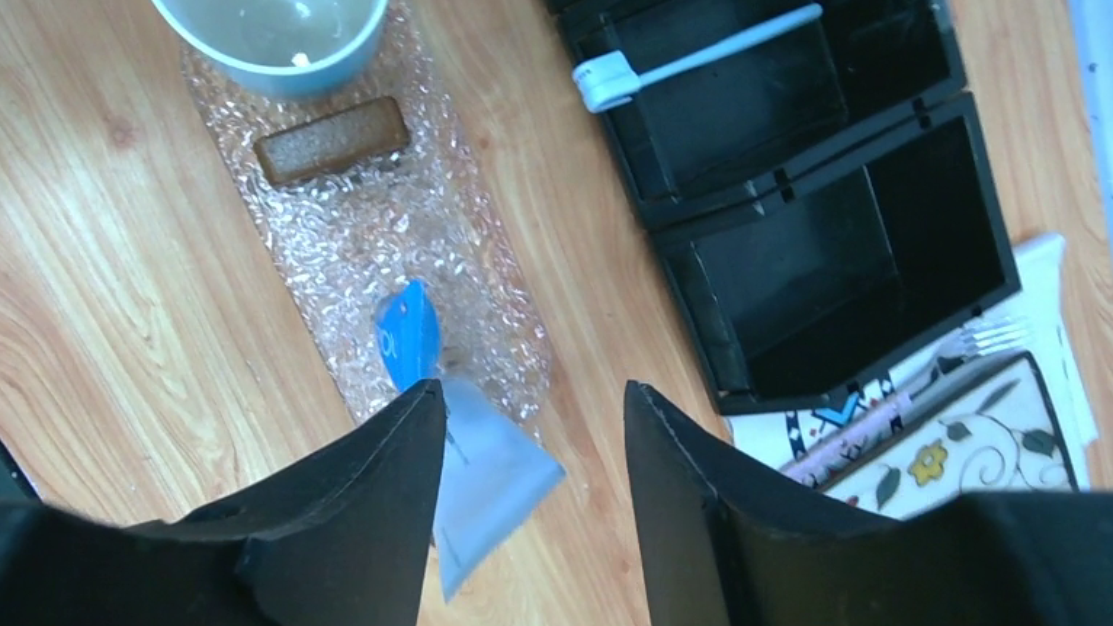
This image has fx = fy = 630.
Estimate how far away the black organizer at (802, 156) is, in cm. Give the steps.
Actual span ~ 18.3 cm
Edges: (636, 212), (964, 75)
Span in the image = sqrt((964 - 636)**2 + (212 - 75)**2) = 355 px
Depth = focal length * actual span / span in the image = 630 * 18.3 / 355 = 32.5 cm
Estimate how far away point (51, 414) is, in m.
0.307
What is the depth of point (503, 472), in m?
0.190
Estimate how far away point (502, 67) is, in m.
0.340
